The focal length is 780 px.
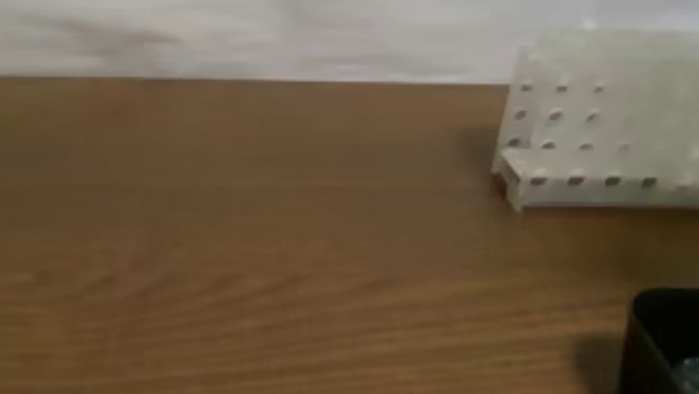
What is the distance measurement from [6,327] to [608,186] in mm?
355

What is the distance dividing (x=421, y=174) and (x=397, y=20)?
15.8 centimetres

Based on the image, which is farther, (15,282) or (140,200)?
(140,200)

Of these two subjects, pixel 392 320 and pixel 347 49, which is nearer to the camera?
pixel 392 320

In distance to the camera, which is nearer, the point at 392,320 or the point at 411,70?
the point at 392,320

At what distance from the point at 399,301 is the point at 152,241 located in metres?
0.14

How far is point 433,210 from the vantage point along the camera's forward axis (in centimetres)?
48.5

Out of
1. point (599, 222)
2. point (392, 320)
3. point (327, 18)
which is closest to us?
point (392, 320)

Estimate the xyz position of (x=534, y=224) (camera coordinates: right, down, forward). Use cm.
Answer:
(10.5, 1.6, 48.3)

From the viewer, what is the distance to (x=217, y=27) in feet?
1.98

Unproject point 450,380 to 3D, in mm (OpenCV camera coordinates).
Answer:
(43, 82, 359)

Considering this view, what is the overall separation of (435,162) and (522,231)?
8.9cm

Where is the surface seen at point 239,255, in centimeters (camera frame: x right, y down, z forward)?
(-6.1, 3.2, 42.2)

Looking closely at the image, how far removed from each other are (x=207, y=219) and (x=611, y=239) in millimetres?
231

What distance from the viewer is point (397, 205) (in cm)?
48.3

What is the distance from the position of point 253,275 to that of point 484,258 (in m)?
0.13

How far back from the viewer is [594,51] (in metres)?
0.47

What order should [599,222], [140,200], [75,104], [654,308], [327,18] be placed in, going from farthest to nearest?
[327,18] > [75,104] > [599,222] > [140,200] > [654,308]

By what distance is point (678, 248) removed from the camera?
47.6cm

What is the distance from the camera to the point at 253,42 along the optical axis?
614 mm

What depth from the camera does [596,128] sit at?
0.48m

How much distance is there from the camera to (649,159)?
1.621 ft

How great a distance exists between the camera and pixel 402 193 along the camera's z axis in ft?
1.64
